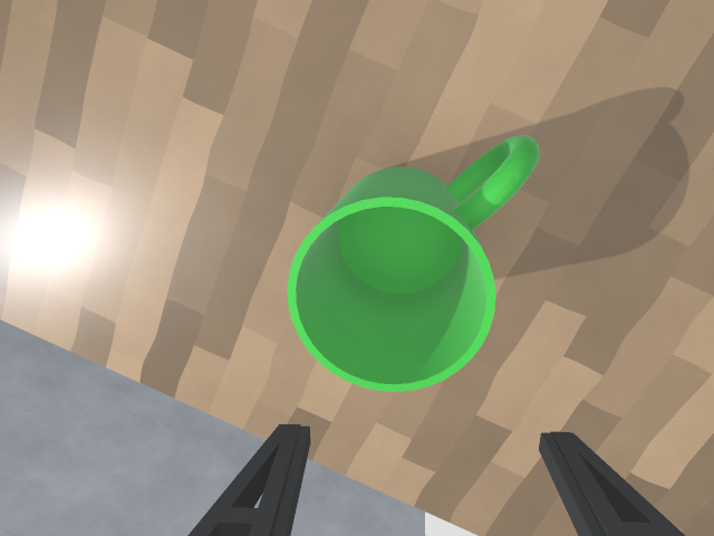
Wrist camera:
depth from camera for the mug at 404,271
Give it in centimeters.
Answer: 25.0 centimeters
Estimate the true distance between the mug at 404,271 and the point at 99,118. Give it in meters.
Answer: 0.180 meters
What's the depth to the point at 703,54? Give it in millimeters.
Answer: 206 millimeters
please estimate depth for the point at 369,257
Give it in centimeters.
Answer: 25.0 centimeters
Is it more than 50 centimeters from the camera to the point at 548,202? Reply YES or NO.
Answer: NO
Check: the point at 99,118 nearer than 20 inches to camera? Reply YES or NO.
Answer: YES
